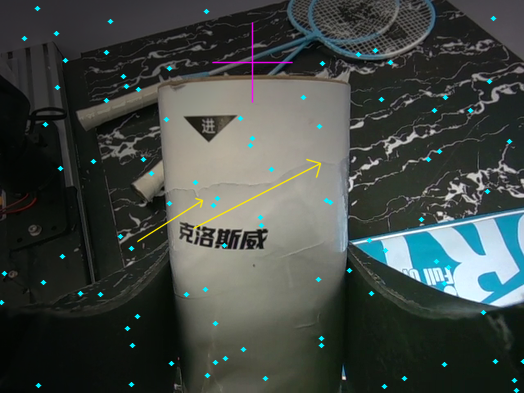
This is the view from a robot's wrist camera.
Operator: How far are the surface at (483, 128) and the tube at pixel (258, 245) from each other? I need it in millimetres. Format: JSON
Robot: {"answer_mm": 520}
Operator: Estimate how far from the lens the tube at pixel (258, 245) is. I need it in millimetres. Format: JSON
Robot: {"answer_mm": 81}
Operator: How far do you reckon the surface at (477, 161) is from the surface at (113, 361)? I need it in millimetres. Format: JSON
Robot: {"answer_mm": 503}
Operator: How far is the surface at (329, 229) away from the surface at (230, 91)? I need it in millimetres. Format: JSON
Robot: {"answer_mm": 45}
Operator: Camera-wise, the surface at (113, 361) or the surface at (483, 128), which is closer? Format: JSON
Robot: {"answer": "surface at (113, 361)"}
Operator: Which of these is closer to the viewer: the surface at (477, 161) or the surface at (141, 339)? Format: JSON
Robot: {"answer": "surface at (141, 339)"}
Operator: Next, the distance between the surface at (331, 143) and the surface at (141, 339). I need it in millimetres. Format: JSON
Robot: {"answer_mm": 72}
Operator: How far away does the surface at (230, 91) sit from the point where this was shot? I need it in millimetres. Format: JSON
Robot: {"answer_mm": 70}
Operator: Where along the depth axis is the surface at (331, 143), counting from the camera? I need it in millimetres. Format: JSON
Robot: {"answer_mm": 82}
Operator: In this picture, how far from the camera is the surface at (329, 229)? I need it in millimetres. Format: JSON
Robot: {"answer_mm": 89}
